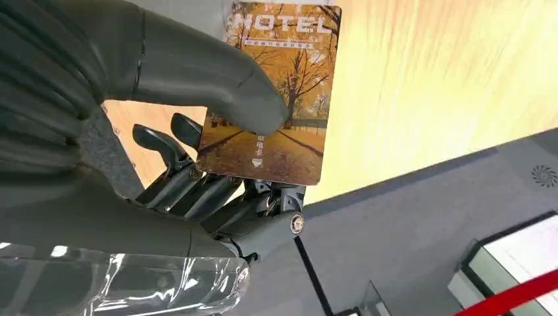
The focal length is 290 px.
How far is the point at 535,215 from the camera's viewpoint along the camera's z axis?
2.936m

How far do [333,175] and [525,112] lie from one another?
0.830 feet

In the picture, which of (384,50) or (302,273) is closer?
(384,50)

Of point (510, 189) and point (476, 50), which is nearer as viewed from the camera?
point (476, 50)

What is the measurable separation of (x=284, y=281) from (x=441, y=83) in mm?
2120

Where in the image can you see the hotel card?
(303,89)

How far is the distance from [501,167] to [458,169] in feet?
1.612

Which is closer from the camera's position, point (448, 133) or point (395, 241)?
point (448, 133)

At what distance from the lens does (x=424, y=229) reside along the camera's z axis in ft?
7.495

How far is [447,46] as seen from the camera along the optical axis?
233 mm

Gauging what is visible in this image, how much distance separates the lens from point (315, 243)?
6.121 feet

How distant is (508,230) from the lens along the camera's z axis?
9.534ft

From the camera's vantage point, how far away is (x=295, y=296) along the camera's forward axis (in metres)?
2.340

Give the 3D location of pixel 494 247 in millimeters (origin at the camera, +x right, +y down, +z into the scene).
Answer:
(2122, 863, 2779)

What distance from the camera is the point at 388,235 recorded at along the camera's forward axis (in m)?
2.129

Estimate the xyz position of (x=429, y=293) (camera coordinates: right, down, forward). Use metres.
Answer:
(1.801, 1.605, 3.390)

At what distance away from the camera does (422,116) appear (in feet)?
0.914

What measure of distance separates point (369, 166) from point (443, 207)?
2.212 meters
